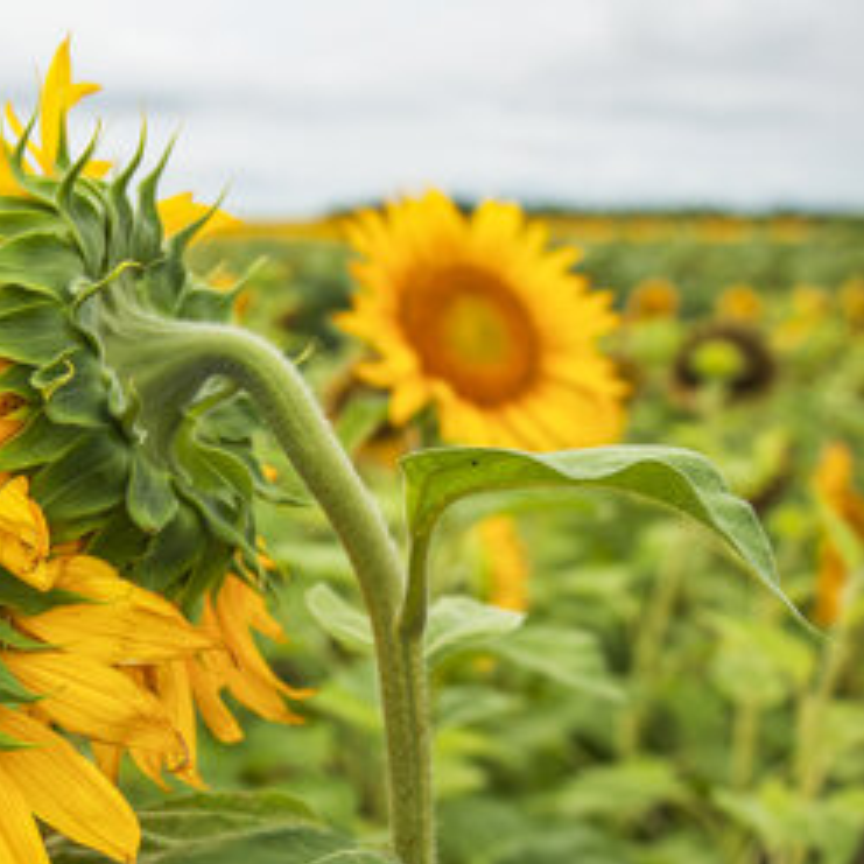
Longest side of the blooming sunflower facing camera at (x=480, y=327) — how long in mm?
258 mm
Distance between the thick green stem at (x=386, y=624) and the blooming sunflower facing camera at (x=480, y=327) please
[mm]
857 mm
